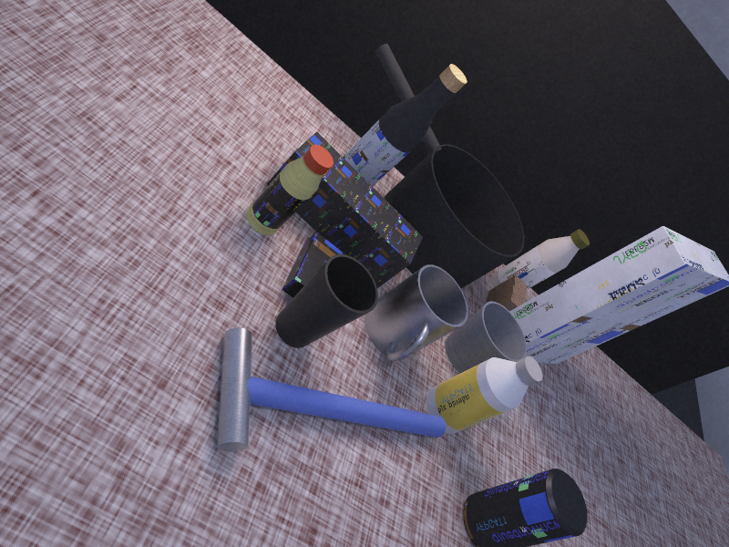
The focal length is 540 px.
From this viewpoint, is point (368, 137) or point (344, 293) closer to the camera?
point (344, 293)

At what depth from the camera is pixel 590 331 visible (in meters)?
0.796

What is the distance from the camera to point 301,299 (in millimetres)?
540

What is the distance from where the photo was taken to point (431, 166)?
0.747m

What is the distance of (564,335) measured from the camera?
2.574 ft

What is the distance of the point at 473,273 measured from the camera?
78.3cm

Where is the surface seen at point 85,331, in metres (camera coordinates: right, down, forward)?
(-0.233, 0.048, 0.447)

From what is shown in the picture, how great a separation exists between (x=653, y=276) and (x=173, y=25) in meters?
0.703

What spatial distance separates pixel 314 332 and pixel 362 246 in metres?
0.176

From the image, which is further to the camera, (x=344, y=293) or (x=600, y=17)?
(x=600, y=17)

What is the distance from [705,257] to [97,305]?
0.738 meters

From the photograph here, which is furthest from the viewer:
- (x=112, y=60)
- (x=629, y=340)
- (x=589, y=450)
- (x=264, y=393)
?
(x=629, y=340)

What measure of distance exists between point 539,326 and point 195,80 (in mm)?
574

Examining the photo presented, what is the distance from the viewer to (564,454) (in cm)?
81.4

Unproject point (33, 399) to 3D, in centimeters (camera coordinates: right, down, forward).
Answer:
(-24.6, 9.4, 39.8)

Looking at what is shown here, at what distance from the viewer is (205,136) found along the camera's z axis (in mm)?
656

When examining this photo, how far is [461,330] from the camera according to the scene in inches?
28.90
